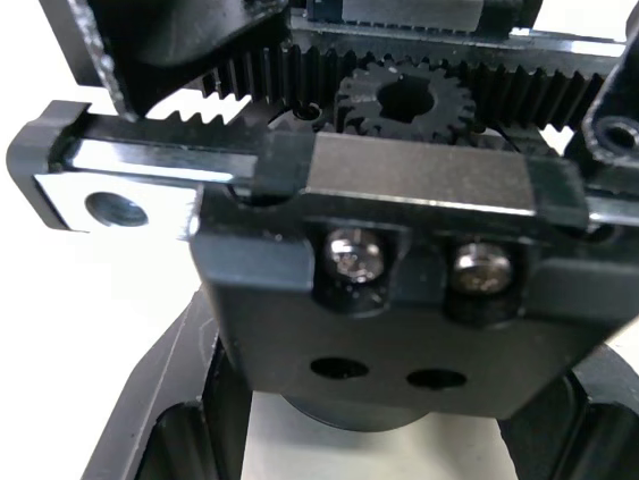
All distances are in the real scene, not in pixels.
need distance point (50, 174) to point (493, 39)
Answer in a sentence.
That's roughly 6.8 cm.
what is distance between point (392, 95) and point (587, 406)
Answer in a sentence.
They're about 5.1 cm apart.
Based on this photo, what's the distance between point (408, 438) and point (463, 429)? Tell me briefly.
About 1.3 cm apart.
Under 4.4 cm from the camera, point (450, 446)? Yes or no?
no
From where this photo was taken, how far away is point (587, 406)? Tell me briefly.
6.0 cm or so.
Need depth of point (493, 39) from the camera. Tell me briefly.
About 7.2 cm.
